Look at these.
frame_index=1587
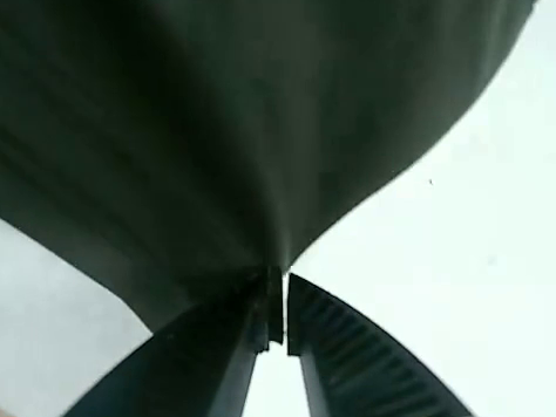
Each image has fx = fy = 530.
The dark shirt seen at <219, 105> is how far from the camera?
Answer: 12 centimeters
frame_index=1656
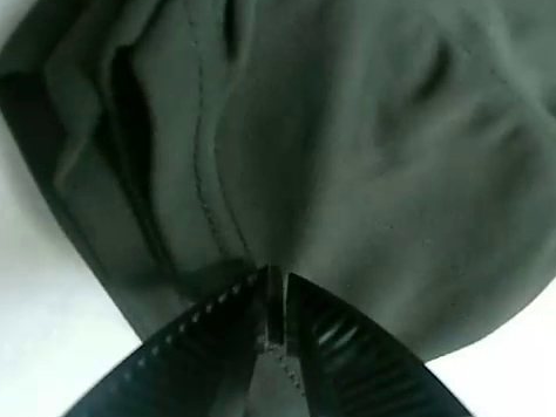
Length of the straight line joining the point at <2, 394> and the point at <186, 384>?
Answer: 5 centimeters
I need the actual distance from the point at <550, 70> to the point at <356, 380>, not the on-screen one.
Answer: 11 centimeters
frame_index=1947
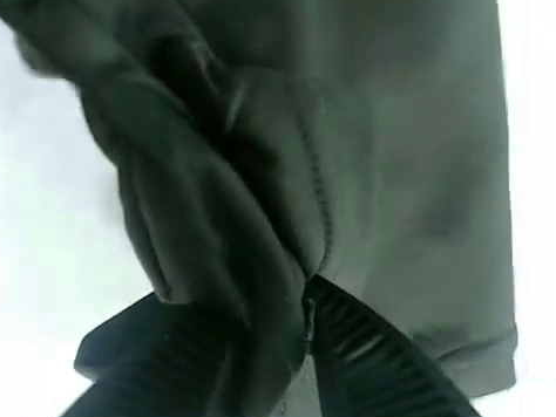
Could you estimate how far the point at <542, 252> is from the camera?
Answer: 20 centimeters
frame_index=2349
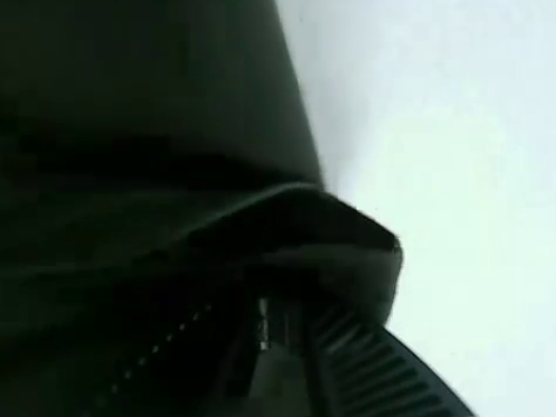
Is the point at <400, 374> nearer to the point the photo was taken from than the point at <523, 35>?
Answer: Yes
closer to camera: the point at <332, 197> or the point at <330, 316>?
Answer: The point at <330, 316>
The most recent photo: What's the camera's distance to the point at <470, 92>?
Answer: 14 centimeters
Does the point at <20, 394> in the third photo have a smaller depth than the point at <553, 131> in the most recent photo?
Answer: No
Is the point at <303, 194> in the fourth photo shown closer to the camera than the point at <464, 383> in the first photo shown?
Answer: Yes
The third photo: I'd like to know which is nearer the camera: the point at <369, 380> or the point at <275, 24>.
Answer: The point at <369, 380>
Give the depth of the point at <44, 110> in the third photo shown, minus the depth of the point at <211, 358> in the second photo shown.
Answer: 5 centimeters
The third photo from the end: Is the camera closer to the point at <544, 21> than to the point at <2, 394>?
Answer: No
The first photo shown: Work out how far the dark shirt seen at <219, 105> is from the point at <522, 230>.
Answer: 9 centimeters
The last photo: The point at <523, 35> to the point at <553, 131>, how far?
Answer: 3 centimeters
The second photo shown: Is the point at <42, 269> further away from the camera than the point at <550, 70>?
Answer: No
